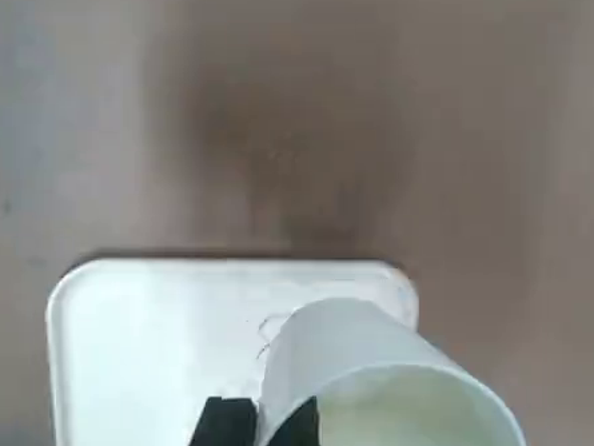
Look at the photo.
**I'd like to know the distance between point column 490, row 146 and the tray at column 151, row 338. Report lengths in centimetres. A rough figure will do.**
24 centimetres

**How far away from the viewer does the tray at column 151, row 338 sit in centimetres? A rough figure will do.**
31 centimetres

**What is the distance between the camera and point column 167, row 286 in centimetres? A rough figure will do.**
30 centimetres

**Which is the more faraway one, point column 490, row 146 or point column 100, row 79?**
point column 490, row 146

**From where this photo was taken, how far away is point column 489, row 294 in centimetres? A rough figure will do.**
35 centimetres

**Tell me: point column 430, row 63 or point column 502, row 303, which is nearer the camera?**
point column 430, row 63

**Depth reading at point column 518, row 108 in centimetres? A rough figure will do.**
32 centimetres

